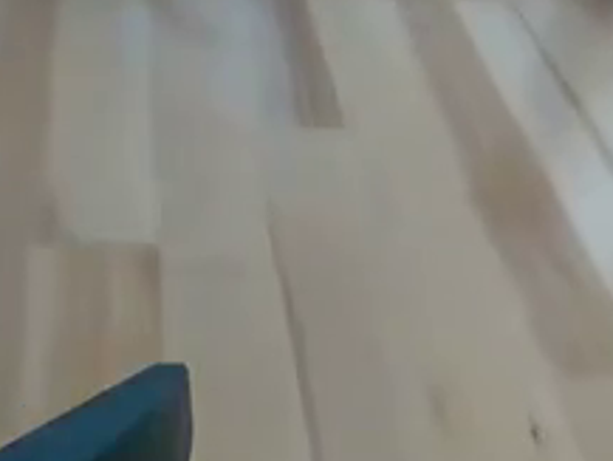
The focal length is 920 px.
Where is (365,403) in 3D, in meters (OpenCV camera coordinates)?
(0.020, 0.058, 0.307)

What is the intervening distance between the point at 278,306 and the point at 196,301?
29mm

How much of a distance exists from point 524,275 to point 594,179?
8.7cm

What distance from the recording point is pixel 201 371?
31.0cm

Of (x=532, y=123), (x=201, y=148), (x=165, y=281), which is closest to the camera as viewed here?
(x=165, y=281)

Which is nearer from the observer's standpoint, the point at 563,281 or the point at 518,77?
the point at 563,281

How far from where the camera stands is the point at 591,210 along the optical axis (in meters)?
0.407

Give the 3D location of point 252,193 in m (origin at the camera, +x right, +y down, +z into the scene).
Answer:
(-0.021, -0.015, 0.385)

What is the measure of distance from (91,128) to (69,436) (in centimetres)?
33.2

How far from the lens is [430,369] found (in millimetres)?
323

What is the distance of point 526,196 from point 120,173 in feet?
0.581

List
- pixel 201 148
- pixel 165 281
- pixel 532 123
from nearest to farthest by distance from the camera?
1. pixel 165 281
2. pixel 201 148
3. pixel 532 123

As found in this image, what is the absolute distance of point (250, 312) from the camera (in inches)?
13.12

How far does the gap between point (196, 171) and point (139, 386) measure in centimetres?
29.8

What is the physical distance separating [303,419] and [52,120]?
18.6 cm

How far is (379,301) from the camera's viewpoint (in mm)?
345

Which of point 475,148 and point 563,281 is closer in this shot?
point 563,281

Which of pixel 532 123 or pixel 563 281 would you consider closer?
pixel 563 281

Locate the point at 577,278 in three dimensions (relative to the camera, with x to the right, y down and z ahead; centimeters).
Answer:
(11.2, 2.0, 36.9)

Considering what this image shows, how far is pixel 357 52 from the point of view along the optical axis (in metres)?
0.488

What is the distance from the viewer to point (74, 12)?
477 mm

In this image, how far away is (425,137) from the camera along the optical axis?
0.434 metres

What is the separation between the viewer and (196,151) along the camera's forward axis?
40.3cm
